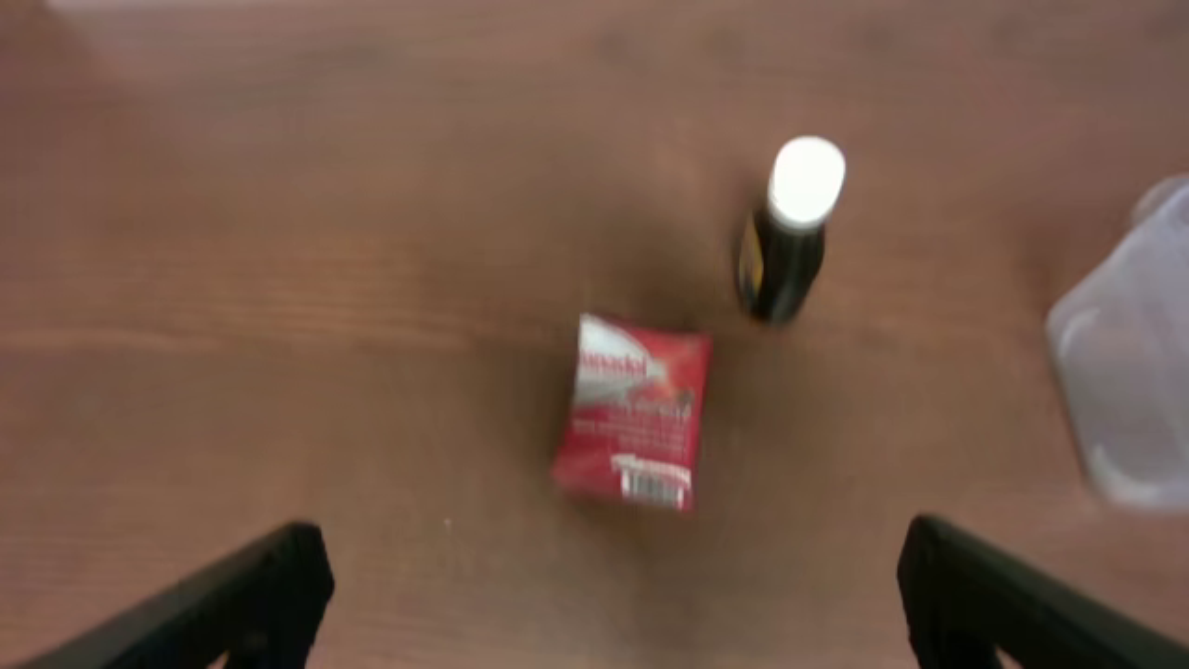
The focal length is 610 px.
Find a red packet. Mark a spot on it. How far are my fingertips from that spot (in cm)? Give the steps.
Where the fingertips would meet: pixel (593, 548), depth ≈ 9.5 cm
Red packet: pixel (628, 446), depth ≈ 28.6 cm
Forward = object depth - fingertip depth = 28.6 - 9.5 = 19.1 cm
Right of the fingertips ≈ 1.5 cm
Down from the fingertips ≈ 1.9 cm
Straight-line distance = √(forward² + right² + down²) = √(19.1² + 1.5² + 1.9²) = 19.3 cm
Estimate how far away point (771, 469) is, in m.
0.313
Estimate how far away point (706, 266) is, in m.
0.366
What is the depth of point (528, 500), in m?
0.316
